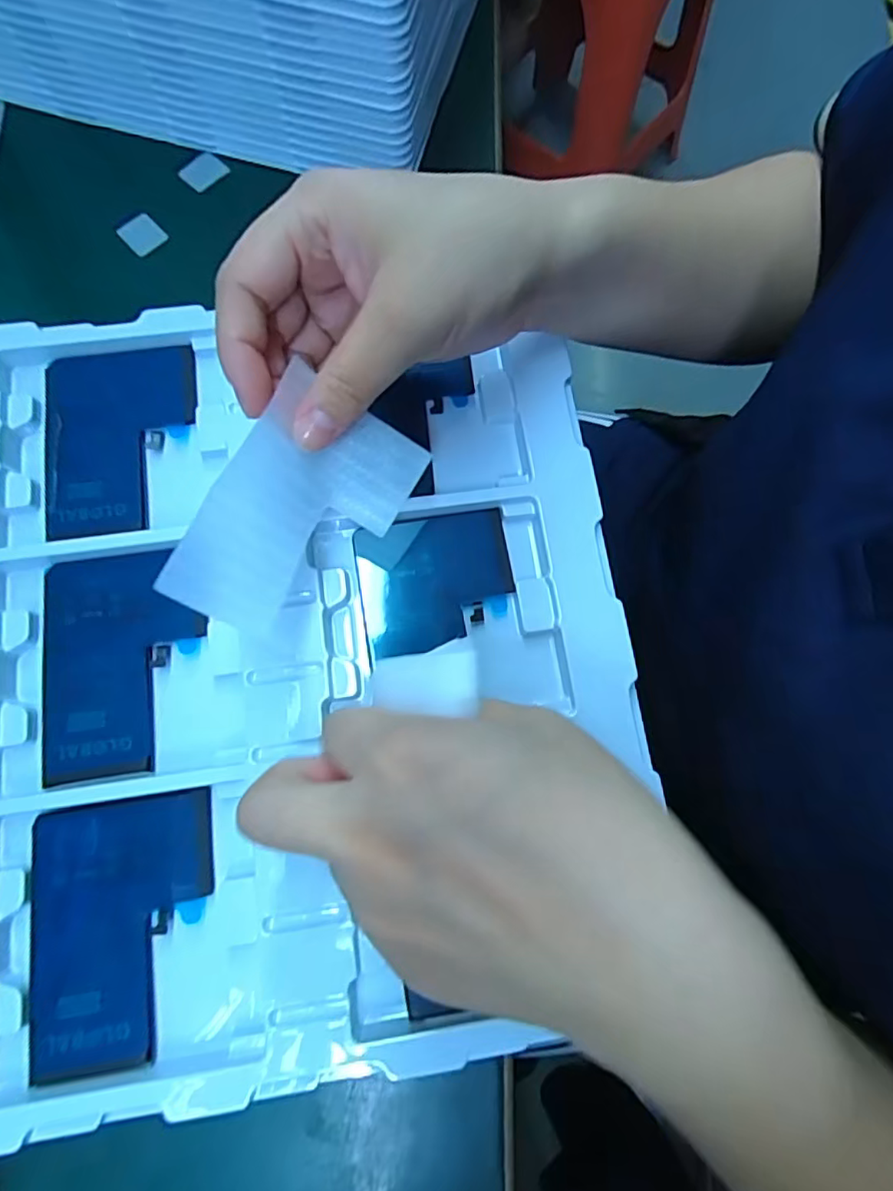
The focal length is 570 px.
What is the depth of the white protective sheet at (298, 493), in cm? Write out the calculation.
Edge pixels: (369, 415), (234, 628)
True size: about 9.2 cm
Size in the image = sqrt((369 - 234)^2 + (628 - 415)^2) = 252 px
Distance from the camera = focal length * true size / size in the image = 570 * 9.2 / 252 = 20.8 cm
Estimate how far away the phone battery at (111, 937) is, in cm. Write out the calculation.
Edge pixels: (124, 800), (116, 1073)
True size: about 10.1 cm
Size in the image = sqrt((124 - 116)^2 + (1073 - 800)^2) = 273 px
Distance from the camera = focal length * true size / size in the image = 570 * 10.1 / 273 = 21.1 cm
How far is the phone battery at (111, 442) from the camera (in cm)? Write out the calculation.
Edge pixels: (121, 351), (121, 532)
True size: about 8.1 cm
Size in the image = 532 - 351 = 181 px
Distance from the camera = focal length * true size / size in the image = 570 * 8.1 / 181 = 25.5 cm
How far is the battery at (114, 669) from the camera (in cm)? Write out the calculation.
Edge pixels: (123, 555), (123, 776)
True size: about 9.1 cm
Size in the image = 776 - 555 = 221 px
Distance from the camera = focal length * true size / size in the image = 570 * 9.1 / 221 = 23.5 cm
